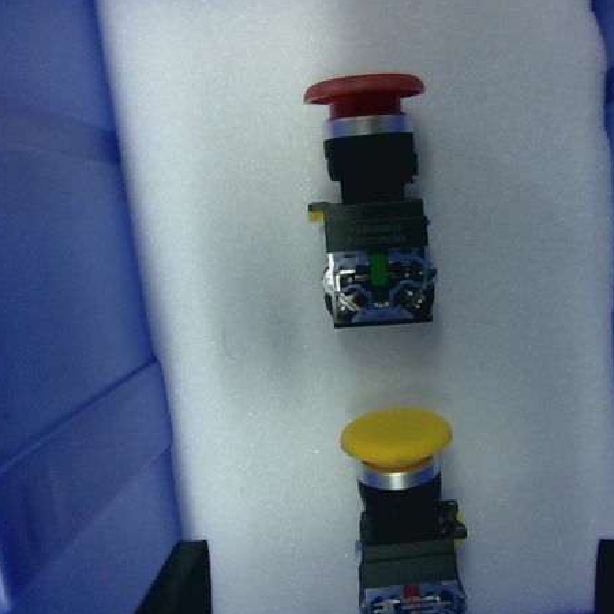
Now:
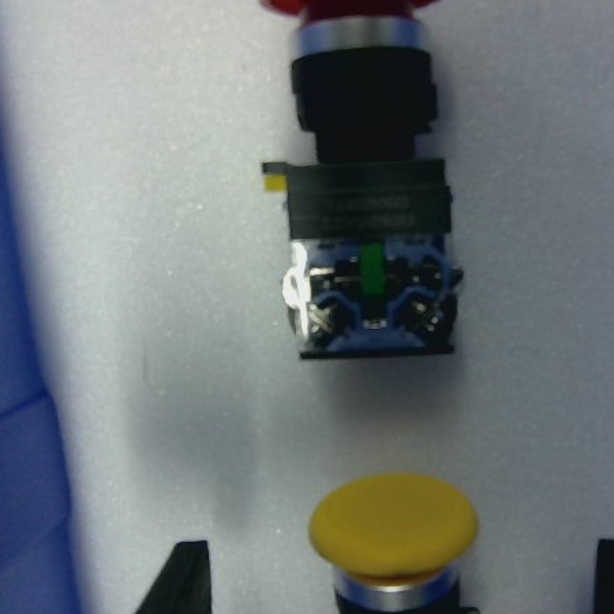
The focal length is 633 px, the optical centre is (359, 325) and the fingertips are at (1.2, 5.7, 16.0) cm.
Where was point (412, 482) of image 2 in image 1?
[409, 411]
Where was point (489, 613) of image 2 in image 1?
[464, 505]
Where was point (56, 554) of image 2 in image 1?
[162, 473]
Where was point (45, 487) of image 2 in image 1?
[156, 425]
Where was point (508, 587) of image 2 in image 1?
[477, 487]
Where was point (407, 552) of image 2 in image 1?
[404, 449]
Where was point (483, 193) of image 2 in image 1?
[452, 216]
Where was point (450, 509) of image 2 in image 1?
[433, 426]
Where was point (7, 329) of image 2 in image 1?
[132, 315]
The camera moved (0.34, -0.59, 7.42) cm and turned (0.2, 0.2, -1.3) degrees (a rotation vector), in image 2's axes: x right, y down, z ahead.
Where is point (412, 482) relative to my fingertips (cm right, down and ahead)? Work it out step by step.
Same point in image 1: (409, 411)
Lens distortion: small
Without the rotation = (409, 411) rotated by (-0.2, -0.2, 1.3) degrees = (405, 414)
Disparity in y = 414 - 482 = -68 px
Pixels from centre = 414 - 325 = 89 px
Depth = (focal length · move down - pixels from centre · move ahead) / disparity = (633 · (-0.59) - 89 · 7.42) / (-68) = (-373.47 - 660.38) / (-68) = -1033.85 / (-68) = 15.2 cm
Right of the camera = (x - centre x) · depth / focal length = (412 - 359) · 15.2 / 633 = 1.3 cm
Down from the camera = (y - centre y) · depth / focal length = (482 - 325) · 15.2 / 633 = 3.8 cm
Offset = (right, down, depth) - fingertips = (1.3, 3.8, 15.2) - (1.2, 5.7, 16.0) = (0.1, -1.9, -0.8) cm
Between the fingers? no
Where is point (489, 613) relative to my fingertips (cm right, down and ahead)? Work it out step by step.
Same point in image 1: (464, 505)
Lens distortion: small
Without the rotation = (464, 505) rotated by (-0.2, -0.2, 1.3) degrees = (458, 510)
Disparity in y = 510 - 613 = -103 px
Pixels from centre = 510 - 325 = 185 px
Depth = (focal length · move down - pixels from centre · move ahead) / disparity = (633 · (-0.59) - 185 · 7.42) / (-103) = (-373.47 - 1372.7) / (-103) = -1746.17 / (-103) = 17.0 cm
Right of the camera = (x - centre x) · depth / focal length = (489 - 359) · 17.0 / 633 = 3.5 cm
Down from the camera = (y - centre y) · depth / focal length = (613 - 325) · 17.0 / 633 = 7.7 cm
Offset = (right, down, depth) - fingertips = (3.5, 7.7, 17.0) - (1.2, 5.7, 16.0) = (2.3, 2.0, 1.0) cm
Between the fingers? no
